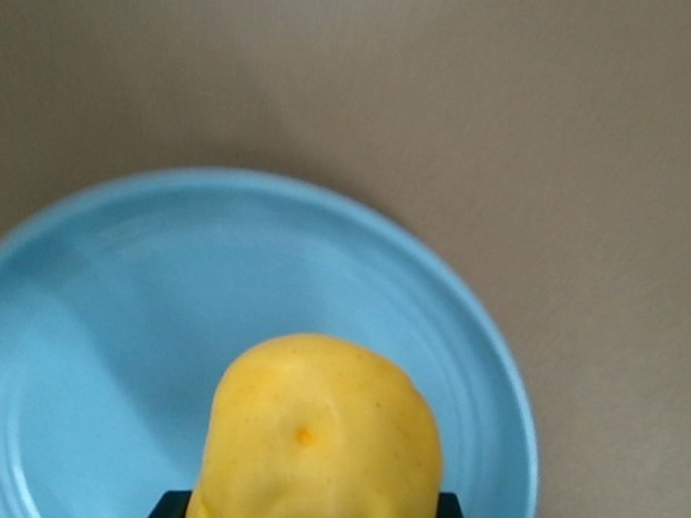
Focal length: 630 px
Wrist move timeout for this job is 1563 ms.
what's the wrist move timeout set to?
1563 ms

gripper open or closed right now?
Open around an object; not fully shut

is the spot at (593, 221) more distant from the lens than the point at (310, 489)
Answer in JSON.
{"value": true}

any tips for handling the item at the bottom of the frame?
Use a light, steady grip, since its rounded shape could slip and its surface may dent.

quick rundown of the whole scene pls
A rounded yellow object with a small dimple is at the bottom of the frame, with dark gripper tips on either side of it. Behind it is a round blue dish, partly cut off by the frame, on a plain brownish surface. Nothing else is in view.

